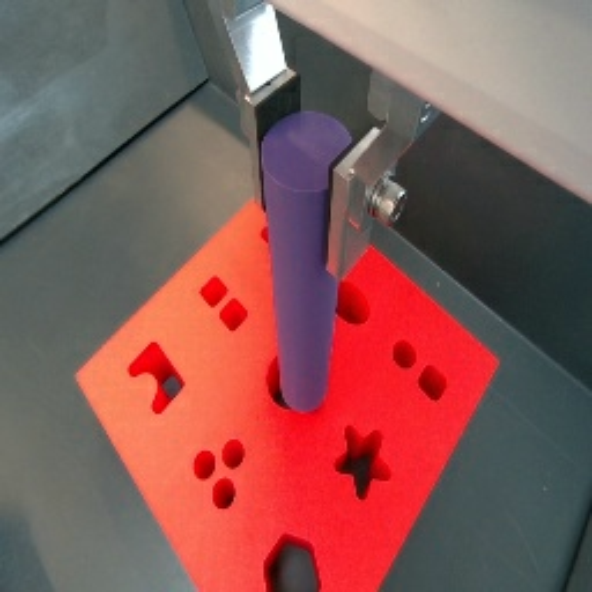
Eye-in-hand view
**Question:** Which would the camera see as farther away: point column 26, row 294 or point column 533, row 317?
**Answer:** Point column 26, row 294

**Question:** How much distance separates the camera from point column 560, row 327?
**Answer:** 30.1 centimetres

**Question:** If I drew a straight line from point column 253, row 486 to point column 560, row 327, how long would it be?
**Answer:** 27.1 centimetres

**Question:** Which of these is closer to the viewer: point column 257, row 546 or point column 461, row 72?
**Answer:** Point column 461, row 72

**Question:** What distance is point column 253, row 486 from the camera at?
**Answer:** 23.8 centimetres

